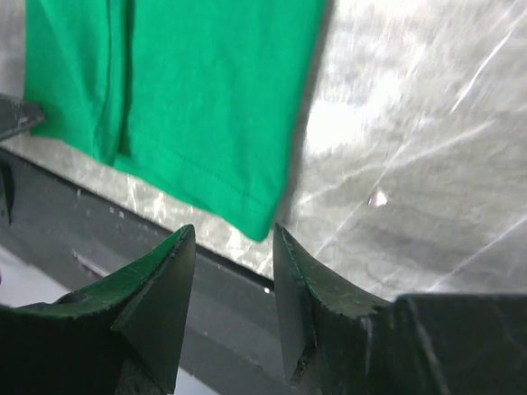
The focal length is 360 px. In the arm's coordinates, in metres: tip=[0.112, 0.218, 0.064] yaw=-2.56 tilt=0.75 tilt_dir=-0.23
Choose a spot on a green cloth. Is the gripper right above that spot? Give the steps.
Green cloth: pixel (171, 77)
Where the gripper would land: (292, 194)
Error right in the picture ~ -0.079 m
Error up in the picture ~ 0.059 m
Picture right, in the arm's axes = (cos(yaw), sin(yaw)) = (cos(-2.56), sin(-2.56)) = (-0.836, -0.549)
Picture up, in the arm's axes = (-sin(yaw), cos(yaw)) = (0.549, -0.836)
Move = error right * picture right + error up * picture up = -0.079 * (-0.836, -0.549) + 0.059 * (0.549, -0.836) = (0.098, -0.006) m
Target = tip + move = (0.112, 0.218) + (0.098, -0.006) = (0.210, 0.212) m
Distance to move = sqrt(0.098**2 + (-0.006)**2) = 0.098 m
Lined up (within 0.02 m)? 0.098 >= 0.02, so no
